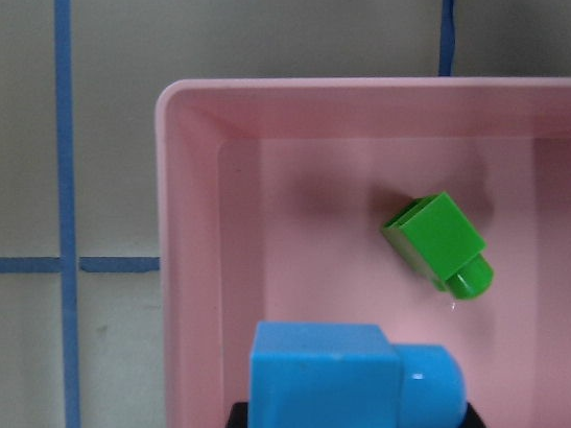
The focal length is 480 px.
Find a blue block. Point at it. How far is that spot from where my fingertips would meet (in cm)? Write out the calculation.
Where the fingertips would meet: pixel (356, 422), depth ~ 16.0 cm
Blue block: pixel (327, 381), depth ~ 11.8 cm
Forward = object depth - fingertip depth = 11.8 - 16.0 = -4.2 cm
Right of the fingertips ~ -1.0 cm
Down from the fingertips ~ -2.5 cm
Straight-line distance = sqrt(forward**2 + right**2 + down**2) = sqrt((-4.2)**2 + (-1.0)**2 + (-2.5)**2) = 5.0 cm
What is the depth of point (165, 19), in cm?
31.1
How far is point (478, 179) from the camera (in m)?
0.322
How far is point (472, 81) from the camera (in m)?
0.214
